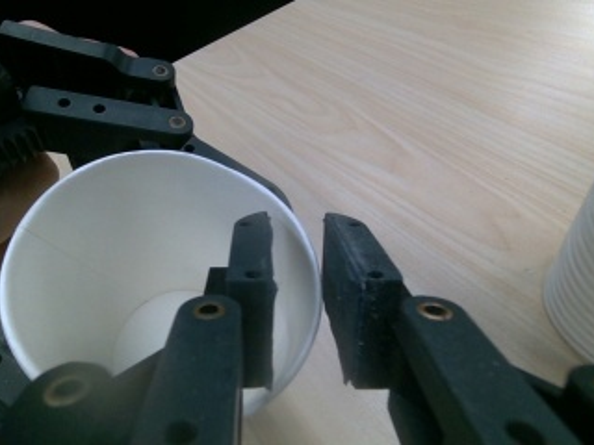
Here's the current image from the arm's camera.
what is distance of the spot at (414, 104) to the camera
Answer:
30.2 cm
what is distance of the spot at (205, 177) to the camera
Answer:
9.8 cm
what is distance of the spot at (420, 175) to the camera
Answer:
25.6 cm
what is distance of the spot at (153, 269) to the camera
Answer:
11.7 cm
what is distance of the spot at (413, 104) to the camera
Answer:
30.3 cm
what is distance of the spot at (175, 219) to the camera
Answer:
10.7 cm
